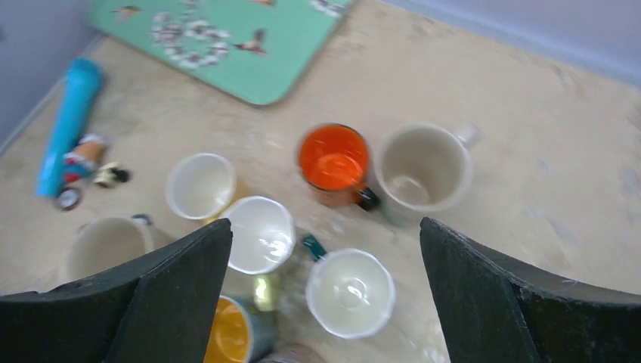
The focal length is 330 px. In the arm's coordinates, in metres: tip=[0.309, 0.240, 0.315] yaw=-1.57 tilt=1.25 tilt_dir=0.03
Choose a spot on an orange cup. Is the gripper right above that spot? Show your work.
Orange cup: at (332, 151)
Spot straight below the gripper: (344, 295)
Offset right in the image ≈ -0.013 m
Offset up in the image ≈ 0.199 m
Image right, in the arm's axes = (cos(yaw), sin(yaw)) = (cos(-1.57), sin(-1.57)) = (0.001, -1.000)
Image up, in the arm's axes = (-sin(yaw), cos(yaw)) = (1.000, 0.001)
Move = offset right × image right + offset up × image up = -0.013 × (0.001, -1.000) + 0.199 × (1.000, 0.001) = (0.199, 0.013) m
New position = tip + move = (0.309, 0.240) + (0.199, 0.013) = (0.508, 0.253) m
Length of the move = √(0.199² + 0.013²) = 0.199 m
Lined up (within 0.02 m)? 0.199 ≥ 0.02, so no
